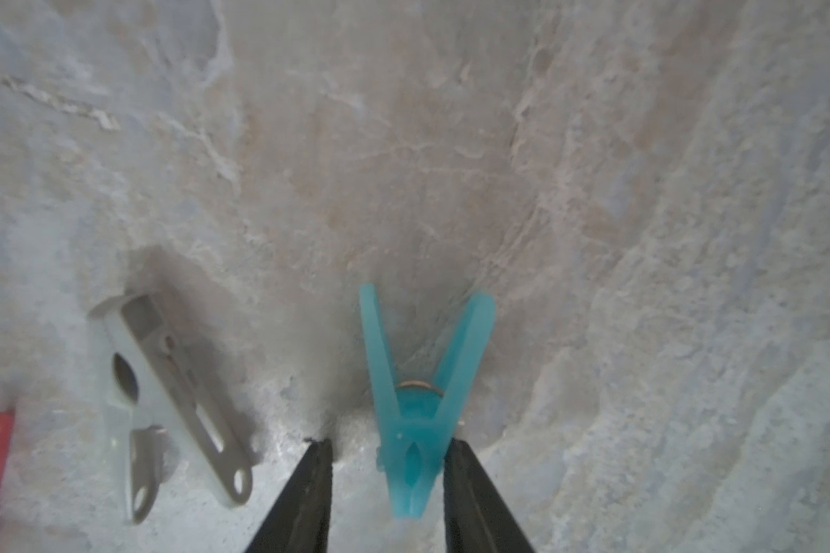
the grey peg seen at (166,399) left-right offset: 5.1 cm to the left
jaw tip to the teal clothespin seen at (417,399) distance: 1.9 cm
